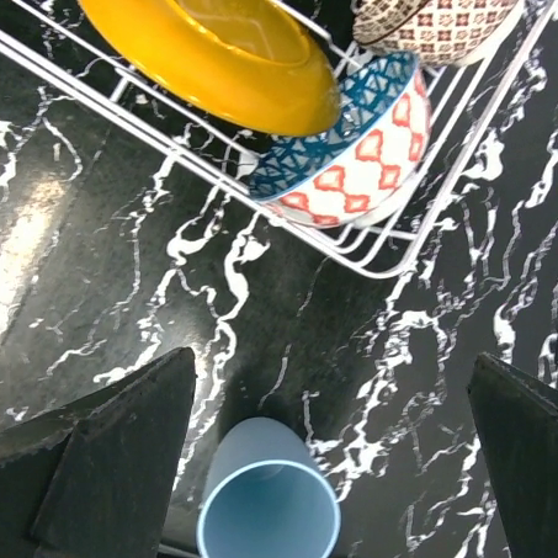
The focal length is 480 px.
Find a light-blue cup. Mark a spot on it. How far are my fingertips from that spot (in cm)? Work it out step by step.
Where the fingertips would meet: pixel (328, 363), depth ~ 14.9 cm
Light-blue cup: pixel (270, 516), depth ~ 32.0 cm
Forward = object depth - fingertip depth = 32.0 - 14.9 = 17.1 cm
Right of the fingertips ~ -4.1 cm
Down from the fingertips ~ 12.5 cm
Straight-line distance = sqrt(forward**2 + right**2 + down**2) = sqrt(17.1**2 + (-4.1)**2 + 12.5**2) = 21.6 cm
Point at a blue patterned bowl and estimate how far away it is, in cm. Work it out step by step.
Position in the image: (324, 179)
Opposite edges: (280, 215), (424, 85)
Span in the image = sqrt((424 - 280)**2 + (215 - 85)**2) = 194 px
True span ~ 10.0 cm
Depth = focal length * true span / span in the image = 480 * 10.0 / 194 = 24.7 cm
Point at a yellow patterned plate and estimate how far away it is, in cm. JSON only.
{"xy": [237, 58], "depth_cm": 23.0}
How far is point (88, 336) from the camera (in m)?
0.331
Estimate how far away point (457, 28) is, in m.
0.249
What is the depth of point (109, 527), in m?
0.095
